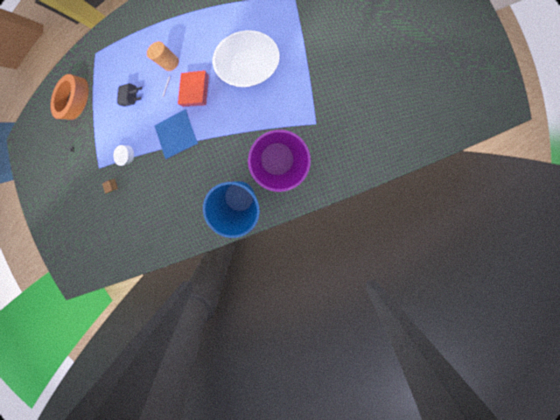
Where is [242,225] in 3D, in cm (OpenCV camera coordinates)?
(-5.8, 2.4, 33.4)

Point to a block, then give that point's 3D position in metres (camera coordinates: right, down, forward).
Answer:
(193, 88), at (-0.148, -0.208, 0.309)

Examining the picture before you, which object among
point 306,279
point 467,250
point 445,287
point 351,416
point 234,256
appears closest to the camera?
point 351,416

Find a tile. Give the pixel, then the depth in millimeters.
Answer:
[176, 134], 351 millimeters

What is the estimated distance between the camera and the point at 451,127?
14.66 inches

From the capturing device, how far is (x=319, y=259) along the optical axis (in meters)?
0.565

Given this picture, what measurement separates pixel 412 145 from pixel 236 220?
386 mm

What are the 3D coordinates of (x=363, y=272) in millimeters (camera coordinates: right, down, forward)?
(186, 139, 440)

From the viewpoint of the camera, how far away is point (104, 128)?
1.092 ft

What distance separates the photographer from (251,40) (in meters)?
0.299

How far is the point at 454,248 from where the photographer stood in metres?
0.359

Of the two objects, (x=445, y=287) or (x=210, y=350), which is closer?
(x=445, y=287)

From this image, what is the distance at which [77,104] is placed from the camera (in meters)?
0.286

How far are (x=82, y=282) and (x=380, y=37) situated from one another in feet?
3.291

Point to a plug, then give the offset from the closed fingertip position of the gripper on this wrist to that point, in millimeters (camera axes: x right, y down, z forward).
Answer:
(128, 94), offset (-286, -256, 193)

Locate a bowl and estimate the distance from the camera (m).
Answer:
(246, 59), 0.320 m

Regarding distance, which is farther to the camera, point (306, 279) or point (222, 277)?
point (222, 277)

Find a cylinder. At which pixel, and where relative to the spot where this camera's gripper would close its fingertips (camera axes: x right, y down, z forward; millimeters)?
(163, 56), offset (-195, -295, 157)

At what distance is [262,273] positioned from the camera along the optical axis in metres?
0.608

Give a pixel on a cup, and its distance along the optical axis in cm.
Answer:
[231, 209], 38.8 cm

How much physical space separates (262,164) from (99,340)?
82.0 cm

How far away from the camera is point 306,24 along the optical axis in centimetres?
30.8

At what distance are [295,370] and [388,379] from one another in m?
0.145
